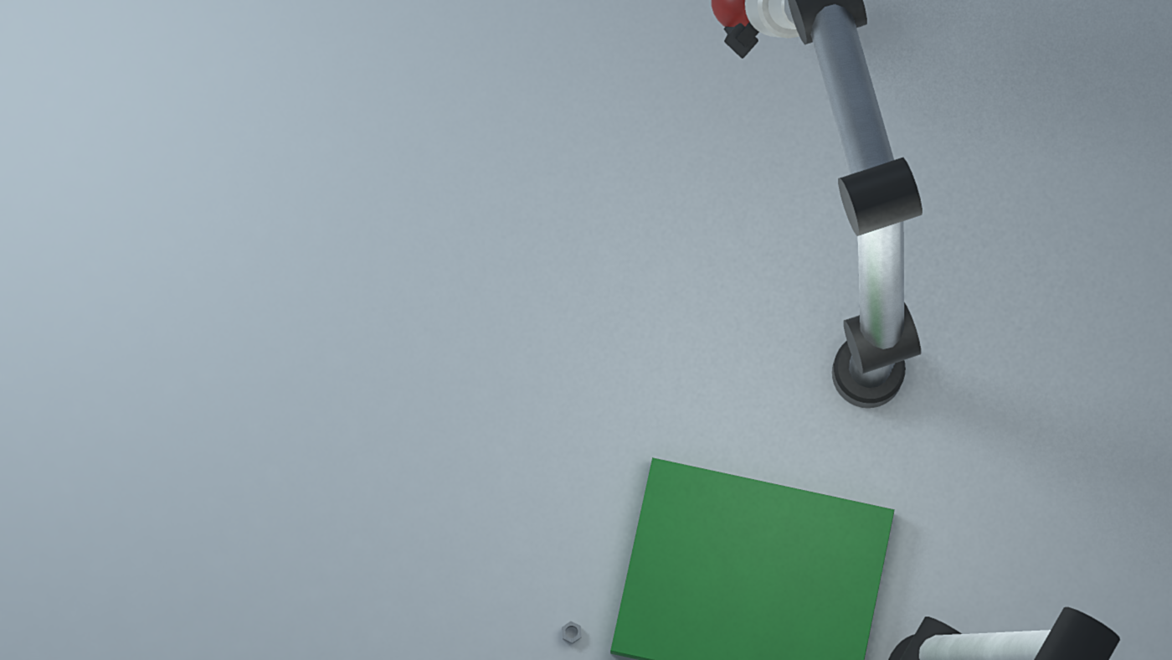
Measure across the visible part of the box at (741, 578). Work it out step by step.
Real size ≈ 25.1 cm
Edge pixels: (631, 555), (874, 607)
Size in the image = √((874 - 631)² + (607 - 555)²) = 249 px
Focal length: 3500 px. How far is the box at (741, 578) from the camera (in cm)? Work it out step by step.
Distance = focal length · real size / size in the image = 3500 · 25.1 / 249 = 352.8 cm
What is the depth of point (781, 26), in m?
3.419
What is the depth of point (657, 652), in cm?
351.7
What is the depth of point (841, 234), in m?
3.631
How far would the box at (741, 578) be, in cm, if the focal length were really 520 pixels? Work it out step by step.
Distance = focal length · real size / size in the image = 520 · 25.1 / 249 = 52.4 cm
